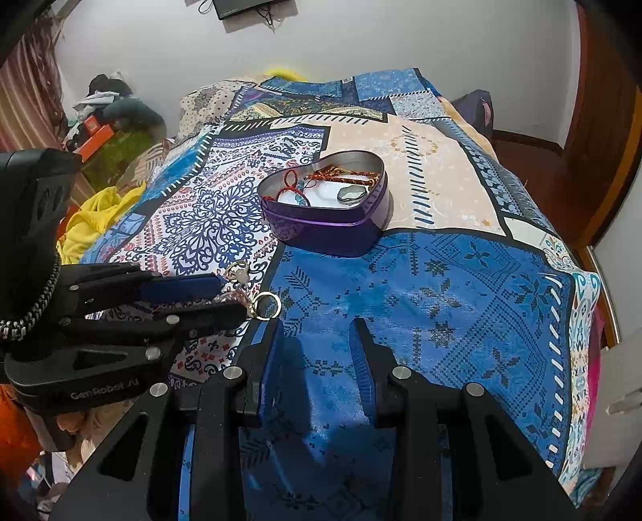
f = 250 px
Of the purple heart-shaped jewelry box and the patchwork bedspread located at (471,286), which one is farther from the camera? Answer in JSON.
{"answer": "purple heart-shaped jewelry box"}
To grasp the purple heart-shaped jewelry box, what opening width is needed in cm? No need to be exact. Answer in JSON.
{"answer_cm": 8}
